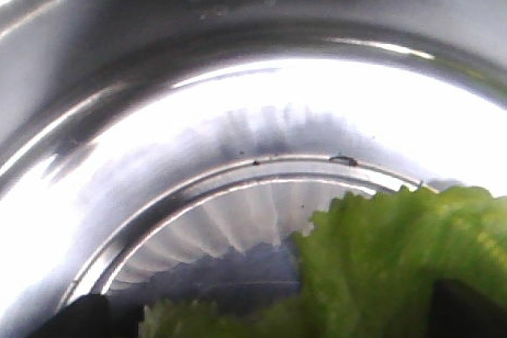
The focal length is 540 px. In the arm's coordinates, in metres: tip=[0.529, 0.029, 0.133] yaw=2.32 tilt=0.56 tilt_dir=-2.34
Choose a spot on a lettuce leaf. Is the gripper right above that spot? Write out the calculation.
Lettuce leaf: pixel (367, 310)
Spot straight below the gripper: (267, 322)
Error right in the image ≈ 0.020 m
Error up in the image ≈ 0.003 m
Image right, in the arm's axes = (cos(yaw), sin(yaw)) = (cos(2.32), sin(2.32)) = (-0.681, 0.732)
Image up, in the arm's axes = (-sin(yaw), cos(yaw)) = (-0.732, -0.681)
Move = error right × image right + error up × image up = 0.020 × (-0.681, 0.732) + 0.003 × (-0.732, -0.681) = (-0.016, 0.013) m
Target = tip + move = (0.529, 0.029) + (-0.016, 0.013) = (0.513, 0.042) m
Length of the move = √((-0.016)² + 0.013²) = 0.021 m
Lined up (within 0.02 m)? 0.021 ≥ 0.02, so no
